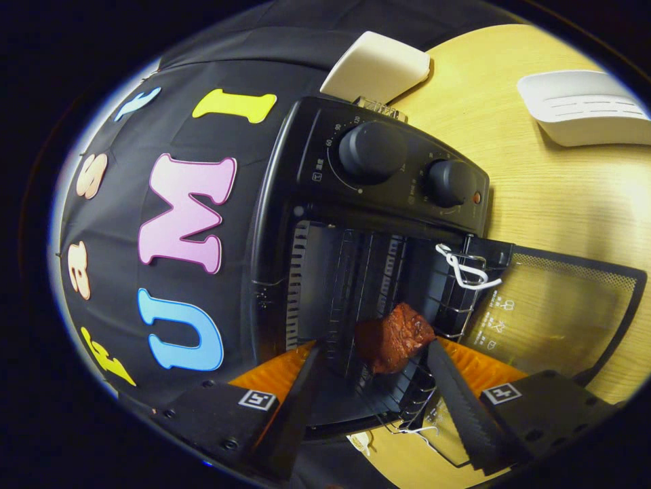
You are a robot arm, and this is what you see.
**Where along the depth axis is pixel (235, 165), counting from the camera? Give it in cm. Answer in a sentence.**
The distance from the camera to pixel (235, 165) is 59cm.

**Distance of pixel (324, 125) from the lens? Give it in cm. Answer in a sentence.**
Pixel (324, 125) appears at a camera distance of 10cm.

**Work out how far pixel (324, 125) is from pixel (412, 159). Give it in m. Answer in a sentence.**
Measured in 3D, the distance from pixel (324, 125) to pixel (412, 159) is 0.06m.

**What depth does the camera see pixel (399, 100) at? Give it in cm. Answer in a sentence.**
Pixel (399, 100) sits 36cm from the camera.

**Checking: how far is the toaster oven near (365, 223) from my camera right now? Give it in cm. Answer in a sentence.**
The camera sees the toaster oven near (365, 223) at a depth of 11cm.

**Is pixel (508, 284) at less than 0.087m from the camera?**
no

